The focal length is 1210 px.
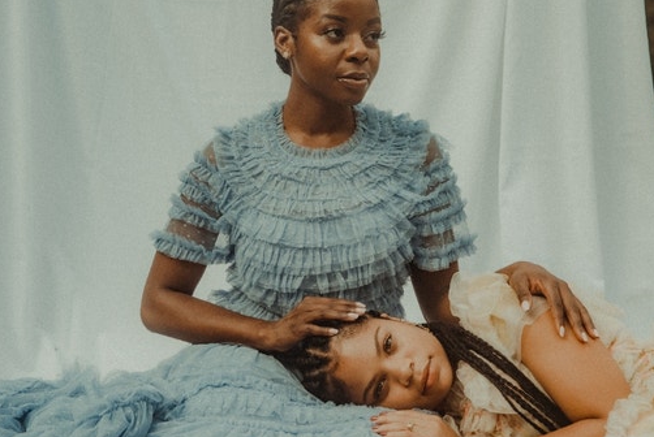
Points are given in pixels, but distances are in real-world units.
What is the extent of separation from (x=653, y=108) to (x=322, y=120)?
104cm

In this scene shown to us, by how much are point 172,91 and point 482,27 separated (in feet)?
2.65

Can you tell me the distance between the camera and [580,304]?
2.12 m

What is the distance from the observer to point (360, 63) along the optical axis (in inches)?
91.6

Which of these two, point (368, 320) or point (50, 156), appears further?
point (50, 156)

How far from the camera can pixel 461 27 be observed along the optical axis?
3114 millimetres

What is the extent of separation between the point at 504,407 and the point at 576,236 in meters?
1.03

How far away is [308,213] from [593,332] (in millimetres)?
593

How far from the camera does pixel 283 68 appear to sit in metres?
2.47

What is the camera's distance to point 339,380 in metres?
2.19

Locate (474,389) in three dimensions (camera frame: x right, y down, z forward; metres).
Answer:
(0.25, 0.29, 2.10)

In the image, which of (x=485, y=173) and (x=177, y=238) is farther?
(x=485, y=173)

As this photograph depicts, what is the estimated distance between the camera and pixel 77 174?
10.3ft

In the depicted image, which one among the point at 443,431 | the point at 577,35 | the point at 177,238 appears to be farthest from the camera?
the point at 577,35

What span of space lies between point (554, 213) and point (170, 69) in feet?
3.42

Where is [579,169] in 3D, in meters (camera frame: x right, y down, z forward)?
(0.62, -0.12, 3.00)

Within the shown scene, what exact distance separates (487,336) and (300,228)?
43cm

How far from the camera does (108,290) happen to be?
3180 mm

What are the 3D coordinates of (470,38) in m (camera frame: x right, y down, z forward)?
(0.37, -0.46, 3.10)

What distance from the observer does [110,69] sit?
3.10 m

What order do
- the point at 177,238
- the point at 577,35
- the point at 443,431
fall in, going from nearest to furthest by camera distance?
the point at 443,431, the point at 177,238, the point at 577,35

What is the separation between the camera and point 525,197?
304cm

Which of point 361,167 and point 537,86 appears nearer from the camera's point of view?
point 361,167
